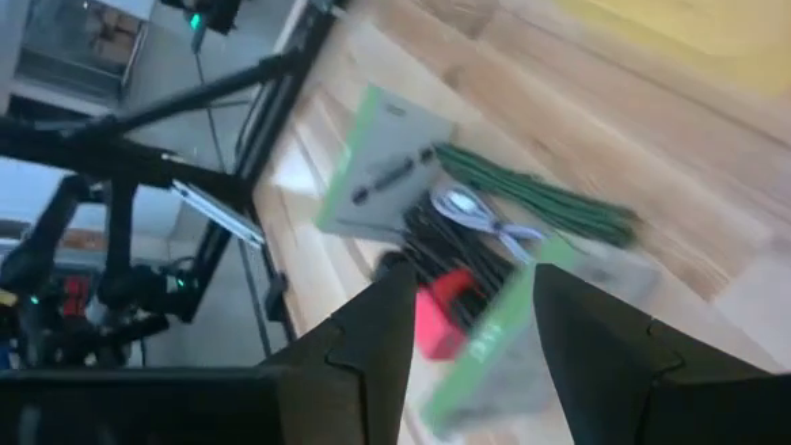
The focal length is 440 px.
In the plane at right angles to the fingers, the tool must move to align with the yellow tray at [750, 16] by 15.1 centimeters to the right and 6.7 centimeters up.
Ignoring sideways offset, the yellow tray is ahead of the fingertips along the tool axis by 14.7 centimeters.
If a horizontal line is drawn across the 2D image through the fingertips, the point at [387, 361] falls below it.
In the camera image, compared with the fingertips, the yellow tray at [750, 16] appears higher.
